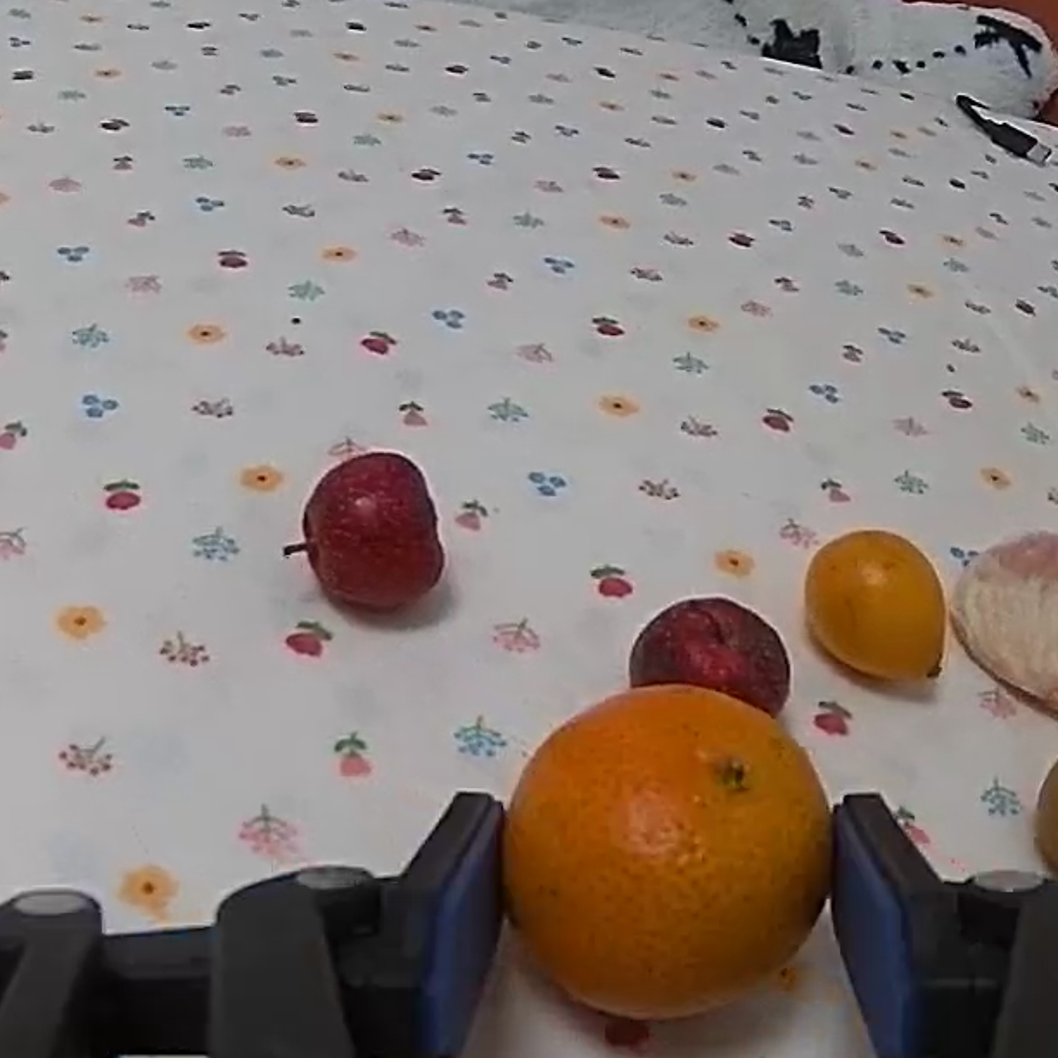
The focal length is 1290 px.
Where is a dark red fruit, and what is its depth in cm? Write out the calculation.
Pixel: (721, 647)
Opposite edges: (640, 633), (788, 665)
Span in pixels = √((788 - 640)² + (665 - 633)²) = 151 px
Physical span ≈ 2.4 cm
Distance from the camera = focal length · physical span / span in pixels = 1290 · 2.4 / 151 = 20.5 cm
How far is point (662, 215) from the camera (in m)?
0.356
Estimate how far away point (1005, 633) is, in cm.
24.1
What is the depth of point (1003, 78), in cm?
80.7
